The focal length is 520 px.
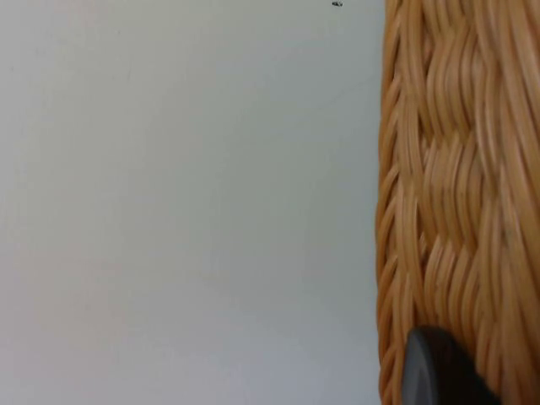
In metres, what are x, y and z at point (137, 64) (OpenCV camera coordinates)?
(-0.065, -0.071, 0.249)

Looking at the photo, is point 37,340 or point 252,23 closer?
point 37,340

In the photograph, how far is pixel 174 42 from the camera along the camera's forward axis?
0.845ft

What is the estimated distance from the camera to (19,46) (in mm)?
227

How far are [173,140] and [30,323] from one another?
4.15 inches

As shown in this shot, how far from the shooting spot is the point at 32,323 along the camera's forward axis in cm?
22.8

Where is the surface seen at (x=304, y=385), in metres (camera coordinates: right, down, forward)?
(0.017, 0.097, 0.290)

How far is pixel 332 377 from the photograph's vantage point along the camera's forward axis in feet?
0.981

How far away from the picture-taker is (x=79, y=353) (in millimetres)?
237

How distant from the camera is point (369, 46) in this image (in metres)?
0.313

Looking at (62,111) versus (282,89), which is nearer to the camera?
(62,111)

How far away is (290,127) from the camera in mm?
288

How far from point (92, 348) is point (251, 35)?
176mm

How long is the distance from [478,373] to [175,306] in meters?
0.188

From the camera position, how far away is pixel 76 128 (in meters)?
0.237

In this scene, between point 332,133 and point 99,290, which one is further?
point 332,133

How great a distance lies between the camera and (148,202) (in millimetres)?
251

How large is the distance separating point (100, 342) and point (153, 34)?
149 mm

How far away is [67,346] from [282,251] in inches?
4.58

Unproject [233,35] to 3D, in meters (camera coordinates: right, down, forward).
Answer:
(-0.021, -0.093, 0.272)

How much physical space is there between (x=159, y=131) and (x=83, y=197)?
0.158 feet
